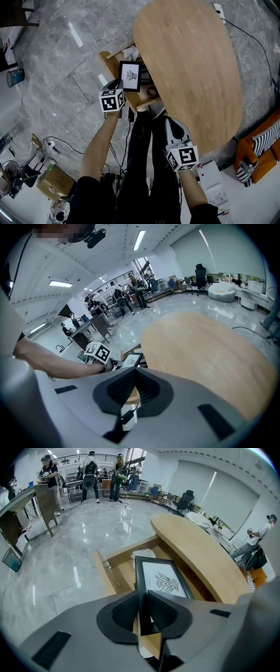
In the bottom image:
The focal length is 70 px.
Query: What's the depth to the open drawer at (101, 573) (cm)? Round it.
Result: 15 cm.
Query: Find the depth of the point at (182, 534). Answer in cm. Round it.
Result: 24 cm.
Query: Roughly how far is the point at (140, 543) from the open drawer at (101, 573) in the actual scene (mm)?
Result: 150 mm.
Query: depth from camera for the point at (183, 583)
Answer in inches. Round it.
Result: 5 in.
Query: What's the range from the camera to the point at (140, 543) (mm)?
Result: 234 mm.
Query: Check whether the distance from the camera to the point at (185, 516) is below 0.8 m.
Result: No.
